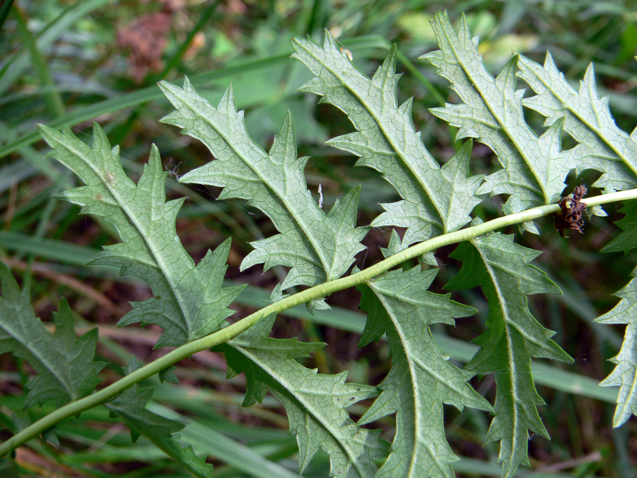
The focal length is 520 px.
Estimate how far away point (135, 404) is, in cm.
4.5
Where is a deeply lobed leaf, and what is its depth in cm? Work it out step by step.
Pixel: (146, 240)
Edges: (68, 130), (211, 331)
Size in pixels = sqrt((211 - 68)^2 + (331 - 130)^2) = 247 px
Physical size: about 2.1 cm
Depth = focal length * physical size / size in pixels = 520 * 2.1 / 247 = 4.4 cm
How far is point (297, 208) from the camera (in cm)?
4.6
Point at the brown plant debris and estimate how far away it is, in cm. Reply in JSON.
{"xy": [571, 211], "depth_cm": 4.7}
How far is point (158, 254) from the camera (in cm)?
4.5
